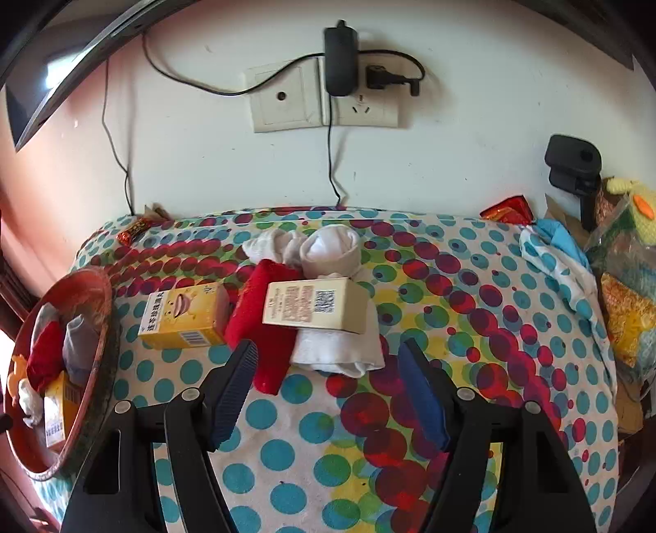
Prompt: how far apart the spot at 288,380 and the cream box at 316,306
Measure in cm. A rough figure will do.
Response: 8 cm

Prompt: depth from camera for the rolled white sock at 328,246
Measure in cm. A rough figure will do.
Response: 22 cm

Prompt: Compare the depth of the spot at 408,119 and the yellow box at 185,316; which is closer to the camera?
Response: the yellow box at 185,316

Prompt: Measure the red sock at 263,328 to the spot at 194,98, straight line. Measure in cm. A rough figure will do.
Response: 29 cm

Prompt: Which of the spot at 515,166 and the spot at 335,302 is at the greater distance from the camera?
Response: the spot at 515,166

